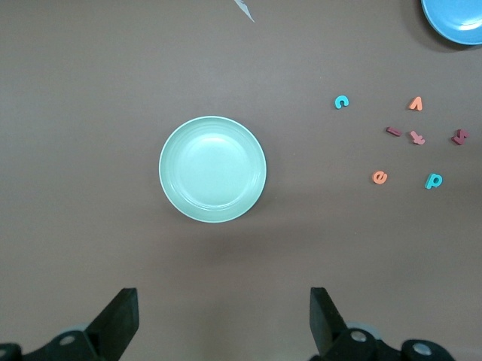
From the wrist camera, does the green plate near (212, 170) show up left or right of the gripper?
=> left
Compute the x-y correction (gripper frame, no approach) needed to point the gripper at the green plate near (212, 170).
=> left: 0.050 m; up: 0.053 m
